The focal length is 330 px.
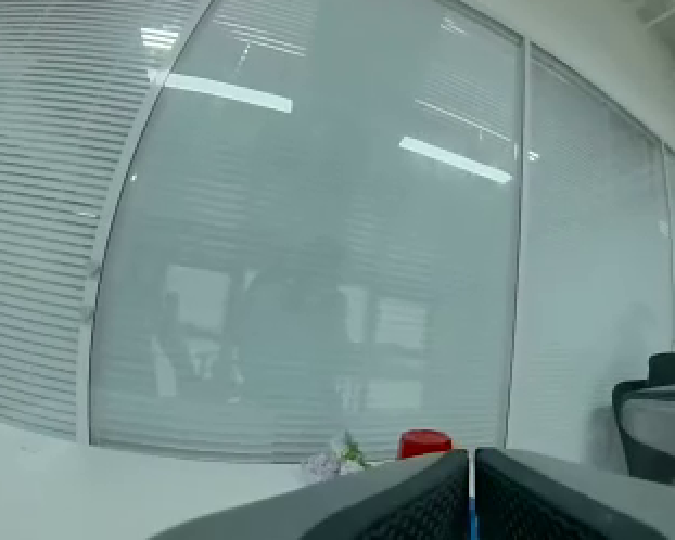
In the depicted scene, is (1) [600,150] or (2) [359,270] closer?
(2) [359,270]

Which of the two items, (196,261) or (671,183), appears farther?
(671,183)

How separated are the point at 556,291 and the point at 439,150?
2.009ft

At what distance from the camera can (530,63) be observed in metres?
1.055

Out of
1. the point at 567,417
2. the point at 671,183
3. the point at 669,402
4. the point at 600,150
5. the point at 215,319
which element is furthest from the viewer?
the point at 671,183

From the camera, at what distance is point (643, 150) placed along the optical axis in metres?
1.181

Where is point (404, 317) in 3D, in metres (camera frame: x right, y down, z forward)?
(0.167, 0.122, 0.827)

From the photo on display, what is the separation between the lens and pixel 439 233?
2.874 ft

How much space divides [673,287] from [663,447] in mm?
1819

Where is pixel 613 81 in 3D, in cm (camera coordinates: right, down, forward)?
(133.0, -105.5, 118.4)

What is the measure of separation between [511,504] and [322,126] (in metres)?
0.902

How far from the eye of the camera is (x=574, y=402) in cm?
88.6

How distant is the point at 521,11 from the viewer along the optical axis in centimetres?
110.0

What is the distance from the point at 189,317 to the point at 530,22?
1679 mm

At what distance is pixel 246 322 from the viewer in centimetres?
76.4

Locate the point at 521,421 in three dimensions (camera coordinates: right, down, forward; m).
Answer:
(0.540, 0.479, 0.837)

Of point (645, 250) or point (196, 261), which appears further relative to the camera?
point (645, 250)

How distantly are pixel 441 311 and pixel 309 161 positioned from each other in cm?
51.6

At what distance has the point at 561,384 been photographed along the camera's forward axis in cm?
88.3

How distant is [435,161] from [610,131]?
3.467 ft

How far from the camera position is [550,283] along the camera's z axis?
0.928 m

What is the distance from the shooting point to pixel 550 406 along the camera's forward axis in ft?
2.843

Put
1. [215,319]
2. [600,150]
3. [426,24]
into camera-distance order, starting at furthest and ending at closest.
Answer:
[600,150] → [426,24] → [215,319]
